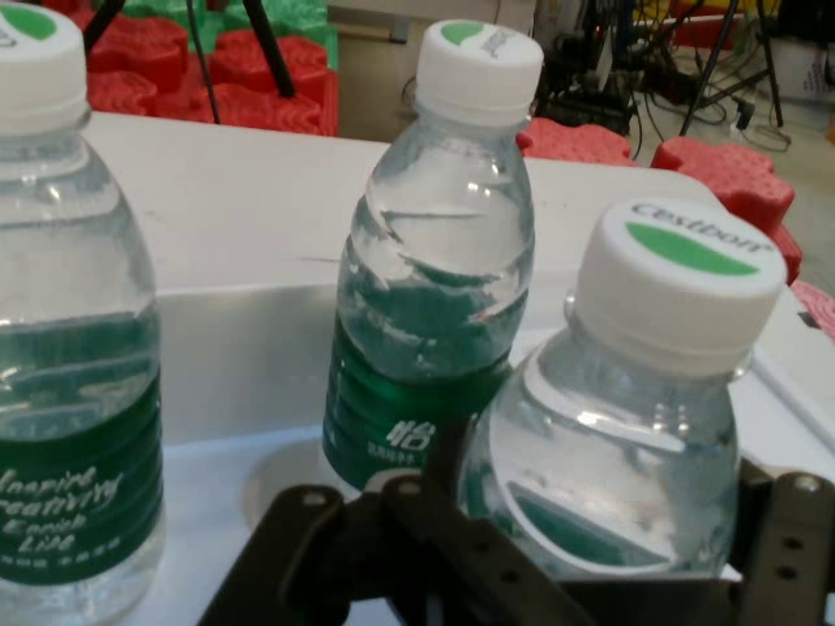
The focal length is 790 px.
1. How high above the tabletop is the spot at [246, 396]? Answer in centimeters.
2.5 cm
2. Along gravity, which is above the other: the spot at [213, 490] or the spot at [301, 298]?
the spot at [301, 298]
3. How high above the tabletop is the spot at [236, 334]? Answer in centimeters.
5.8 cm
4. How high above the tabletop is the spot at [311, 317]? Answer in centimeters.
6.3 cm
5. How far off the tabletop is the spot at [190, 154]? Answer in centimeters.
0.0 cm
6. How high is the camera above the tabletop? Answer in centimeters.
24.9 cm
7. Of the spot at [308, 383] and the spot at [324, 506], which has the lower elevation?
the spot at [308, 383]
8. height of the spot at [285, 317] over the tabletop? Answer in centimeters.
6.4 cm
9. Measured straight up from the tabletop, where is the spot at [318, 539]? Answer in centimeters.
14.7 cm
